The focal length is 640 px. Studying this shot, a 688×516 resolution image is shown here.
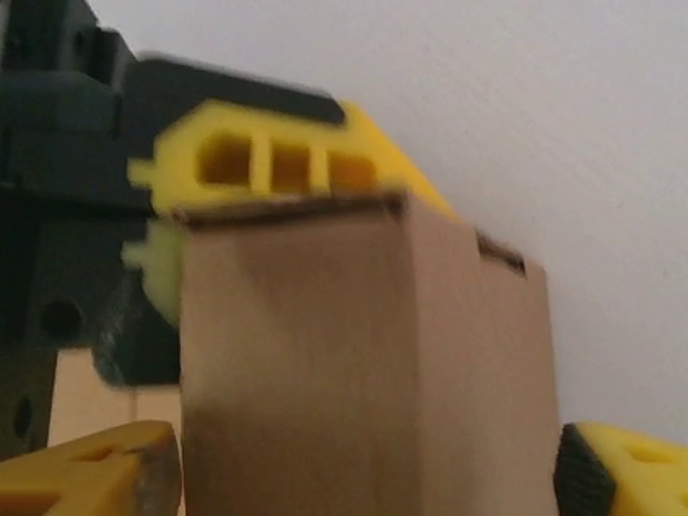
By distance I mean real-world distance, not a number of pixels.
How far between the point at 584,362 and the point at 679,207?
0.046 metres

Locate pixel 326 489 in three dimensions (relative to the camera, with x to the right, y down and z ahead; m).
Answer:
(-0.002, 0.029, 0.083)

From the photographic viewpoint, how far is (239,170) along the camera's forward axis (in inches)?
4.86

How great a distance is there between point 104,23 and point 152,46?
0.029 meters

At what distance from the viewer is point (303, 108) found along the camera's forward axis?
0.121 m

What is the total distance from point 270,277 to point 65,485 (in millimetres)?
35

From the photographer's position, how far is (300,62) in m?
0.208

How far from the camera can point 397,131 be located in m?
0.191

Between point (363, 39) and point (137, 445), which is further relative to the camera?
point (363, 39)

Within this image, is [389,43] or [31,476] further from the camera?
[389,43]

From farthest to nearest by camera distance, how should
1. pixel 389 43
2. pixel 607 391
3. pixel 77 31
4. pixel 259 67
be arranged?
pixel 259 67 > pixel 389 43 > pixel 607 391 > pixel 77 31

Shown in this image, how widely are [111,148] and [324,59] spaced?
0.363ft

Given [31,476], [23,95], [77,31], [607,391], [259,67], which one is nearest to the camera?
[31,476]

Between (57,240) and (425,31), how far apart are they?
0.124 meters

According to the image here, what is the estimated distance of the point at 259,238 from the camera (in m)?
0.091

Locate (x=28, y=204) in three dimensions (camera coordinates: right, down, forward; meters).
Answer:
(-0.053, -0.009, 0.108)

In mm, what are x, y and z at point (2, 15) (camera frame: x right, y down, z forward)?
(-63, -45, 116)

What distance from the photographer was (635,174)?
0.160 meters

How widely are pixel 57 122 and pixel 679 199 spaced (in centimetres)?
14.1

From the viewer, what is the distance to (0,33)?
0.380 ft

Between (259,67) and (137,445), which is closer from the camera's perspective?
(137,445)

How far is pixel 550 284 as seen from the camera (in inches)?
6.70

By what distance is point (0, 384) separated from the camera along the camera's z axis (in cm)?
10.6
